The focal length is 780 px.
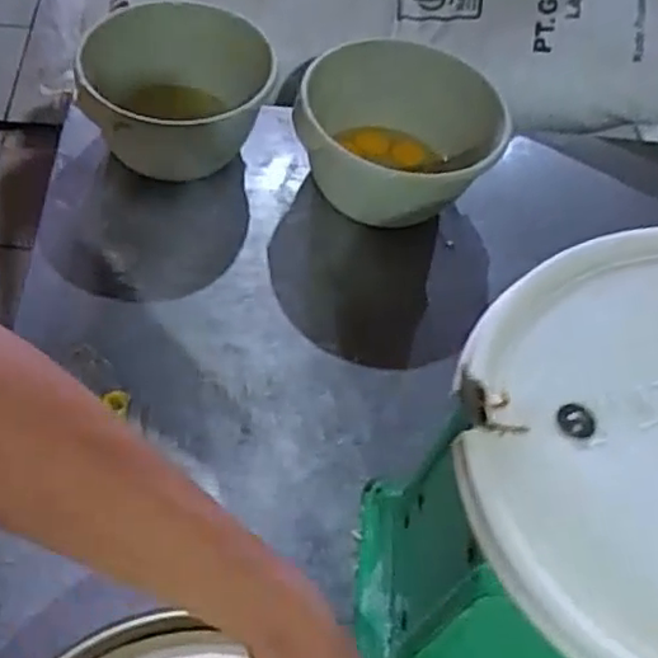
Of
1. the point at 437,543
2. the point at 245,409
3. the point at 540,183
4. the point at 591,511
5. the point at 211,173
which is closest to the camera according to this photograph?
the point at 591,511

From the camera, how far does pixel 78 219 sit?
73.8 cm

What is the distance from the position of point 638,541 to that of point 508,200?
0.577m

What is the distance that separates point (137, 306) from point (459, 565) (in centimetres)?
34.7

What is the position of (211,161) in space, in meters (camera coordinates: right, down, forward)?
(-0.121, -0.168, 0.760)

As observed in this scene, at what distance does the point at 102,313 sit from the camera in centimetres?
69.5

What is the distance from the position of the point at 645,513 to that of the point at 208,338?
1.340ft

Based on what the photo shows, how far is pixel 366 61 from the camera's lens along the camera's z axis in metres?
0.806

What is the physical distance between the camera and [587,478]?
37.9 centimetres

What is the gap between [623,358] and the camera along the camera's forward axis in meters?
0.407

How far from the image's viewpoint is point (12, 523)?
329 millimetres

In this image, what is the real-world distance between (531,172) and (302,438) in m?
0.430

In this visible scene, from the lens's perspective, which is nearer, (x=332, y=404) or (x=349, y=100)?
(x=332, y=404)

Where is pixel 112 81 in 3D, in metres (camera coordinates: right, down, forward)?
(-0.249, -0.282, 0.844)

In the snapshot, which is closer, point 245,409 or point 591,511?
point 591,511

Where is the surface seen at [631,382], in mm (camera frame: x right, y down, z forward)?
(138, 24, 402)

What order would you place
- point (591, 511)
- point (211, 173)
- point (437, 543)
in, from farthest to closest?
point (211, 173), point (437, 543), point (591, 511)

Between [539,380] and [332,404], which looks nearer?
[539,380]

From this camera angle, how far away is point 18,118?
1.889m

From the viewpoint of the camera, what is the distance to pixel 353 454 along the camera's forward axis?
0.661 metres

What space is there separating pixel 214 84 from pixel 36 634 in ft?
1.908

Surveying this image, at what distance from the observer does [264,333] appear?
0.712 m

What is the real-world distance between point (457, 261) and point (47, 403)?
0.607 meters
